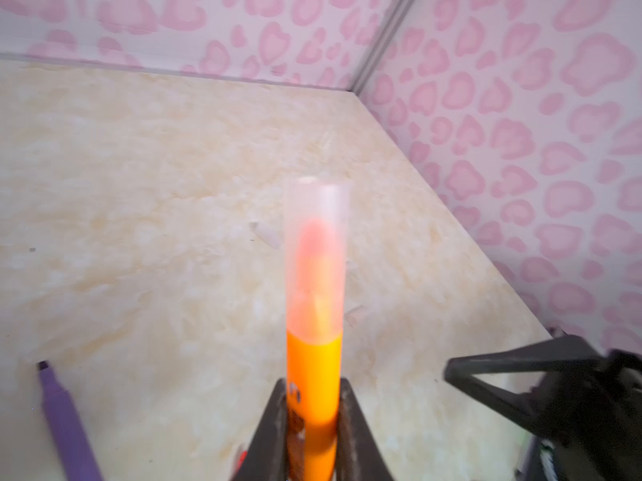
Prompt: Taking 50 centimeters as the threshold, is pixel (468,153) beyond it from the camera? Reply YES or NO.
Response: YES.

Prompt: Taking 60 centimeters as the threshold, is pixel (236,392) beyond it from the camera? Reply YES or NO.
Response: NO.

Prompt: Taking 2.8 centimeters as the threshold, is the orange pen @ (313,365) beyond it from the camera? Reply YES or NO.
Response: YES.

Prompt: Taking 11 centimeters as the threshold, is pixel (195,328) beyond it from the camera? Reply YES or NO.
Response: YES.

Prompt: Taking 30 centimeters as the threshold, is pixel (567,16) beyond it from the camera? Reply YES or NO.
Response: YES.

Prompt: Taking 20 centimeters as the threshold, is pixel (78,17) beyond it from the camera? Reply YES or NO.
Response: YES.

